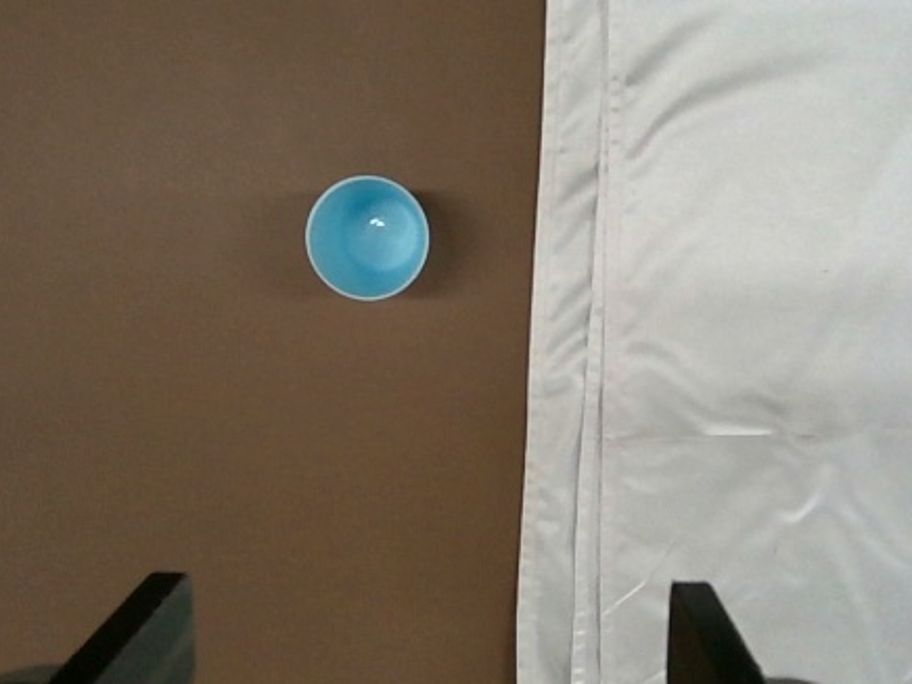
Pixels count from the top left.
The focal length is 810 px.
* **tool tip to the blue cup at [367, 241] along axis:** 423 millimeters.
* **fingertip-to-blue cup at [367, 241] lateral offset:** Left: 73 millimeters.
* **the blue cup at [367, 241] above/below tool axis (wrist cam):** Up: 76 millimeters.
